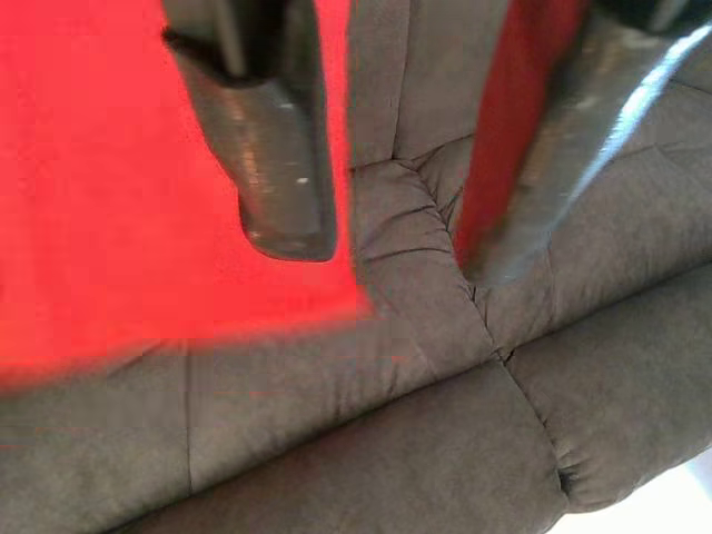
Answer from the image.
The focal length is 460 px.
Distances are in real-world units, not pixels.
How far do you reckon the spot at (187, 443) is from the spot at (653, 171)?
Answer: 70.0cm
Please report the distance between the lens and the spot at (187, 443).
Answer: 55.7cm
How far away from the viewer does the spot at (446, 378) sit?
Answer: 63.7cm
